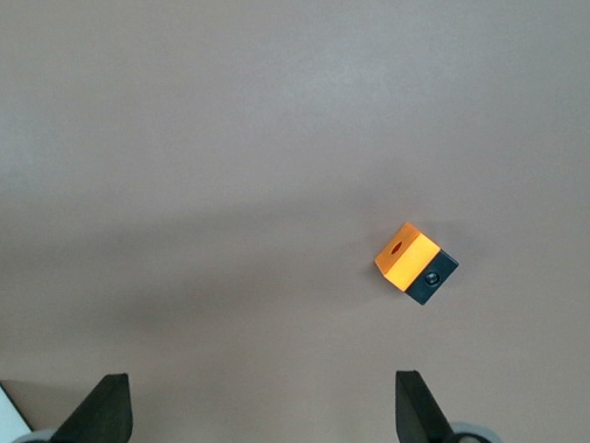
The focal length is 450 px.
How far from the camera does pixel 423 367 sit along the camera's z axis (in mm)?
671

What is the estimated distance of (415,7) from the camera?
1.873 ft

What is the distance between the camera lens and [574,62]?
1.914ft

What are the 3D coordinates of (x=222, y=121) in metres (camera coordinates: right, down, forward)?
(-0.097, -0.133, 0.600)

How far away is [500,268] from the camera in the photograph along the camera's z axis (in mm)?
640

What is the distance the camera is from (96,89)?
0.592m

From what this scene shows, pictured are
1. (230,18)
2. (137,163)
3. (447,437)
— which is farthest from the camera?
(137,163)

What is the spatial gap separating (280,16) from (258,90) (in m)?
0.097

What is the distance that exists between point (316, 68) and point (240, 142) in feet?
0.459

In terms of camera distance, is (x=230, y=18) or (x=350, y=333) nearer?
(x=230, y=18)

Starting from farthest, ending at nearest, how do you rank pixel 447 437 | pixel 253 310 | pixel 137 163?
1. pixel 253 310
2. pixel 137 163
3. pixel 447 437

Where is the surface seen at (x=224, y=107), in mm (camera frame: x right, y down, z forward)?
(-94, -151, 596)

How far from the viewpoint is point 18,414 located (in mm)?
670

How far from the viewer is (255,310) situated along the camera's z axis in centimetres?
65.3

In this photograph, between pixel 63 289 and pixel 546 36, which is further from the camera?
pixel 63 289

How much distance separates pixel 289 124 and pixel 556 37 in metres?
0.364

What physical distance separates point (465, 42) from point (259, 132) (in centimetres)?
29.3

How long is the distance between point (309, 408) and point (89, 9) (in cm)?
63.6

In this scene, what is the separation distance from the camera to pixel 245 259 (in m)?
0.638

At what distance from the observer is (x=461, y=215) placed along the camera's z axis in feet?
2.049

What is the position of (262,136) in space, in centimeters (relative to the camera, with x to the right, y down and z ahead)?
(-4.3, -11.3, 60.4)

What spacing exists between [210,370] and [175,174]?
293 millimetres

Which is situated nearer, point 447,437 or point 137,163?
point 447,437
